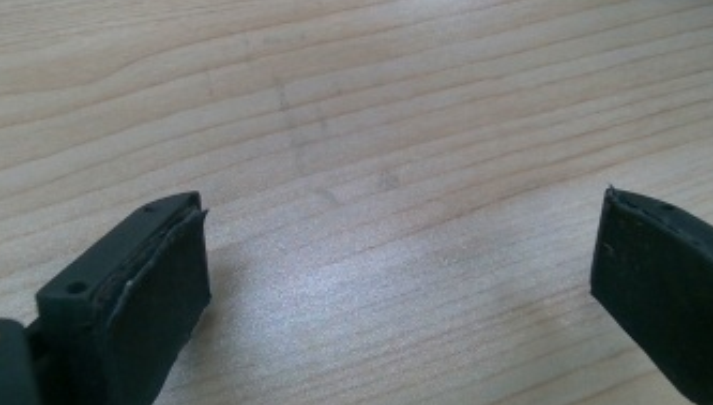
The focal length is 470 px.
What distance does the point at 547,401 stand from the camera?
0.344ft

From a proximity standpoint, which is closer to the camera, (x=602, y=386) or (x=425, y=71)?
(x=602, y=386)

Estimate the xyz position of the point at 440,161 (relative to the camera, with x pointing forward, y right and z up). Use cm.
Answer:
(12.8, 2.3, 1.1)

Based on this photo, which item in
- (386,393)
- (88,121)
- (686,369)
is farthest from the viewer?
(88,121)

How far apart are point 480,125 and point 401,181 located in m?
0.030

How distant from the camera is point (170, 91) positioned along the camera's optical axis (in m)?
0.131

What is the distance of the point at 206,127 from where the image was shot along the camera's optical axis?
127 millimetres

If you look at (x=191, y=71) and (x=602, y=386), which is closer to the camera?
(x=602, y=386)

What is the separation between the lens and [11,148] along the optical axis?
0.395 ft

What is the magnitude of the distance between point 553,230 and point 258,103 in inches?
3.44

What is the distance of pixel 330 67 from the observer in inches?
5.43

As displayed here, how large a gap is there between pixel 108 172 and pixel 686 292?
12.7 cm

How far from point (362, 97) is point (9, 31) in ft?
0.354

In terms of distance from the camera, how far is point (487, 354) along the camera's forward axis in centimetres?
10.8

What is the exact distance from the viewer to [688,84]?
5.69 inches

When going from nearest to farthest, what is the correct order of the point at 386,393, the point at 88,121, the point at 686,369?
the point at 686,369 < the point at 386,393 < the point at 88,121

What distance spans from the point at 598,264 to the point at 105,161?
11.9 cm

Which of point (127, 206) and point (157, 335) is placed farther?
point (127, 206)

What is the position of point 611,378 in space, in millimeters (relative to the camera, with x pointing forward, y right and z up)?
(108, 58, -40)

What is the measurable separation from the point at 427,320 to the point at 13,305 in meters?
0.095

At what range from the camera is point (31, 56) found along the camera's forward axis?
132 millimetres

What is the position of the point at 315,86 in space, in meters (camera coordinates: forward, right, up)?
(0.135, -0.012, 0.034)

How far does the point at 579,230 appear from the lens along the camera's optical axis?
0.400ft
